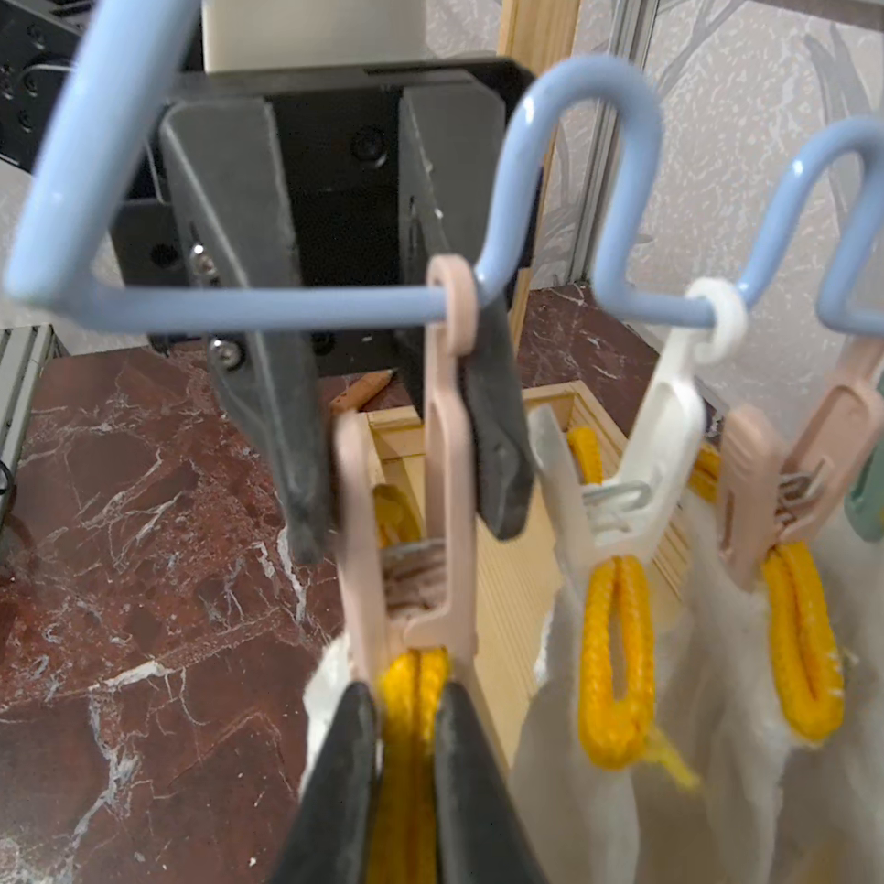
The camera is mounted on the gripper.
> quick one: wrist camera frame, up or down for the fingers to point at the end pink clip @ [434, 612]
Up
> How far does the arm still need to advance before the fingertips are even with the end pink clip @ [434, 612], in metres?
0.005 meters
